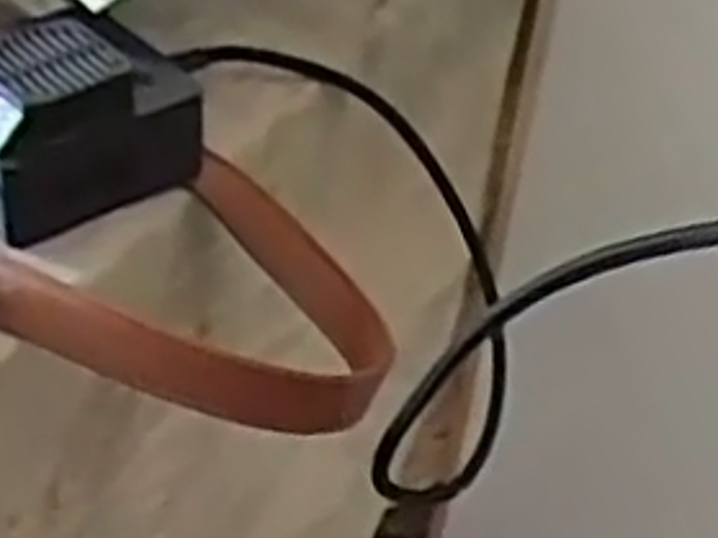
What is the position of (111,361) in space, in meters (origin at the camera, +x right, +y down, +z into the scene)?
(-0.070, 0.026, 0.439)

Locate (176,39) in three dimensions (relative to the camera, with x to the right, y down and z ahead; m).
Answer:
(-0.072, -0.090, 0.623)

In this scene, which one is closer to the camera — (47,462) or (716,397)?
(47,462)

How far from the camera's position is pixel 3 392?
0.447 metres

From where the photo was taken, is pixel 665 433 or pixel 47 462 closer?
pixel 47 462

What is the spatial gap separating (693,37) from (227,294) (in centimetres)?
39.8

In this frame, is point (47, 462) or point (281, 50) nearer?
point (47, 462)

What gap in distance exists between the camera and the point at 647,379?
2.685ft

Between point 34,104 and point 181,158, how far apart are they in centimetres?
6.4

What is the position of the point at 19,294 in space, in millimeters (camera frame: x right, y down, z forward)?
(-98, 7, 447)

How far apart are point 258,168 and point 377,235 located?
18.0 cm

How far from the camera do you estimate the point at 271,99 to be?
572 millimetres

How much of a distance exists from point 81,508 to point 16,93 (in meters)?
0.144

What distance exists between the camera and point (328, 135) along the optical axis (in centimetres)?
59.7

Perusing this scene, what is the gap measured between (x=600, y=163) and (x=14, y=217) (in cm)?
49.7

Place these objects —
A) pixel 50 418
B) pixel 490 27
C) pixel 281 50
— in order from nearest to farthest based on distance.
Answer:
pixel 50 418 < pixel 281 50 < pixel 490 27

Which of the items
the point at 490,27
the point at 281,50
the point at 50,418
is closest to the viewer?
the point at 50,418

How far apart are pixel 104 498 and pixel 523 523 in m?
0.404

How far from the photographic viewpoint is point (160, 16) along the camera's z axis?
2.032 feet

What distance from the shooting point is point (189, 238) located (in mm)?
525

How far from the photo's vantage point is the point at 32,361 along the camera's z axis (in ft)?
1.484

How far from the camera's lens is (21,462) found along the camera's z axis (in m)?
0.476

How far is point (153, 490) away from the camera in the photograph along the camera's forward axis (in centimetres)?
57.4
